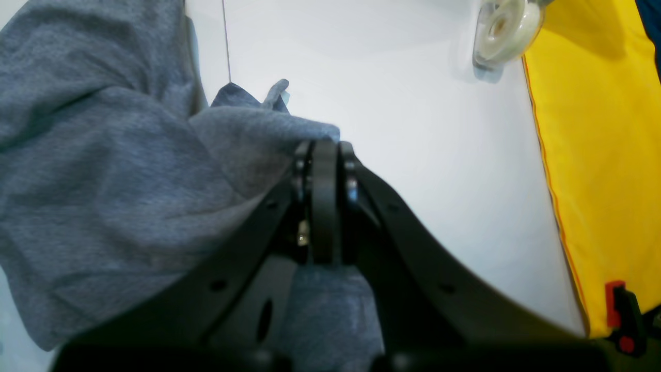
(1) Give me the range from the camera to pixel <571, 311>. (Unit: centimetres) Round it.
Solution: approximately 32 cm
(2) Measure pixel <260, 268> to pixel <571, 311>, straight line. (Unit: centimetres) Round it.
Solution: approximately 41 cm
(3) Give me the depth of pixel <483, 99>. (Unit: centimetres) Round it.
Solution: approximately 33 cm
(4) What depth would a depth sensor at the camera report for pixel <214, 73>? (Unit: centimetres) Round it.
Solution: approximately 27 cm
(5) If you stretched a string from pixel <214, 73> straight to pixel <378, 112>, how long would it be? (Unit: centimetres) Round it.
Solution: approximately 17 cm
